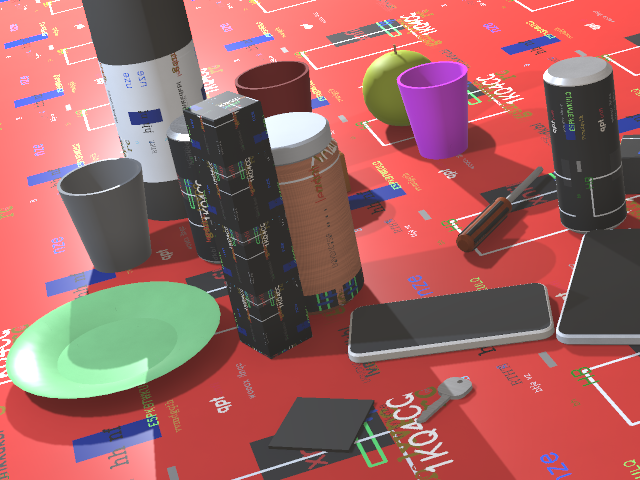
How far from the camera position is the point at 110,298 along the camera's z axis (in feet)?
3.691

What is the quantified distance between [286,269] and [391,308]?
9.0 centimetres

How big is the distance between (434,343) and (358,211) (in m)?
0.262

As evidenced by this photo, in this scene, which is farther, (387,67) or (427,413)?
(387,67)

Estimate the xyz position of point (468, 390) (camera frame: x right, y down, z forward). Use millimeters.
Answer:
(101, 102, 928)

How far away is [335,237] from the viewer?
1038mm

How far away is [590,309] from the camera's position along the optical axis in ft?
3.211

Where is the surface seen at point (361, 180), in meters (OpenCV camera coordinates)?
(0.039, -0.055, 1.274)

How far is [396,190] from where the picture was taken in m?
1.240

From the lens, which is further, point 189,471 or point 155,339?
point 155,339

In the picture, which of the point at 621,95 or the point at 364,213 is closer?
the point at 364,213

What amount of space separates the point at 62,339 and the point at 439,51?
0.641 metres

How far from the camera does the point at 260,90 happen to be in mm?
1289

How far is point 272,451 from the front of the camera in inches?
35.85

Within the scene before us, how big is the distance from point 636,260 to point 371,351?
0.215 meters

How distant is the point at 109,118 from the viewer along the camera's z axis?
1557 mm

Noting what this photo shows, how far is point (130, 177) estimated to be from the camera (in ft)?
3.978
